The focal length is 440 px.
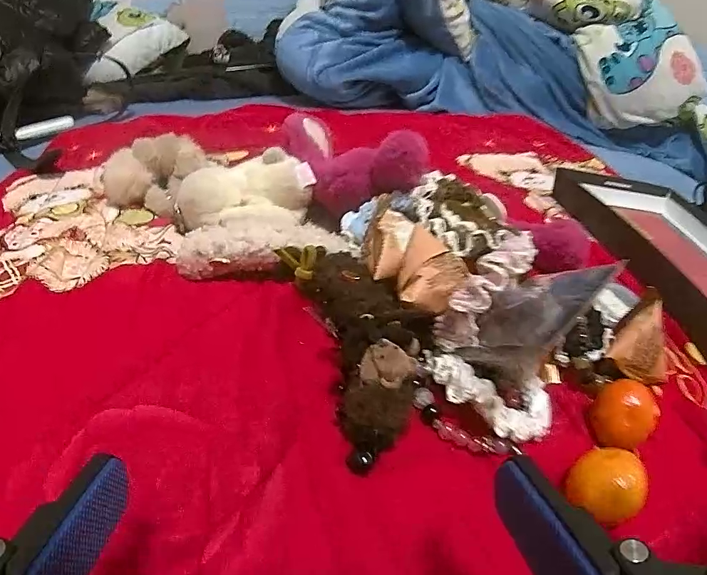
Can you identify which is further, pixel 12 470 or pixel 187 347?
pixel 187 347

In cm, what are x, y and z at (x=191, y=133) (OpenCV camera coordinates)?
(-22.2, -22.1, 55.8)

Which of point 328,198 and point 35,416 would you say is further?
point 328,198

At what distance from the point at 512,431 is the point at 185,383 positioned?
0.156 metres

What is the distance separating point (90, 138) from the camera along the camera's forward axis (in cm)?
53.6

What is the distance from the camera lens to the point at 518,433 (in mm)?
182

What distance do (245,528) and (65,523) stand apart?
0.295 feet

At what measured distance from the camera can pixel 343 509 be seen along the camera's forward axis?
15.4 cm

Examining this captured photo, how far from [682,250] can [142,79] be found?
1.078 meters

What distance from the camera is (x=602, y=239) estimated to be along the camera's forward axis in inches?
15.06

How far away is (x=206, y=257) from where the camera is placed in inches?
10.10

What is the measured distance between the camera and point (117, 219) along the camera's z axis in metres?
0.337

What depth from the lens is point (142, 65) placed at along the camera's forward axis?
3.088 ft

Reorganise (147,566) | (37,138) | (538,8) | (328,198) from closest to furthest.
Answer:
1. (147,566)
2. (328,198)
3. (37,138)
4. (538,8)

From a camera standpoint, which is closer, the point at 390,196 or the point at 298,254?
the point at 298,254

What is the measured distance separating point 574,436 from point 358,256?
15.5cm

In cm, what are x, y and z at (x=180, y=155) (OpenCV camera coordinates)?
(-15.5, -12.4, 36.5)

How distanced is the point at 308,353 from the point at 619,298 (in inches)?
9.73

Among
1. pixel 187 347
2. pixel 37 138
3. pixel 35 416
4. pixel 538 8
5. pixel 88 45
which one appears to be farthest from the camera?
pixel 538 8

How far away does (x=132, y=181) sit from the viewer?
1.121 ft

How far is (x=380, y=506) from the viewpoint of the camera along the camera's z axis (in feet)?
0.517

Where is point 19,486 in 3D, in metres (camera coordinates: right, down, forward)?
(-0.139, 0.082, 0.129)

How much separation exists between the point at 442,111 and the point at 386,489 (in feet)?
2.632
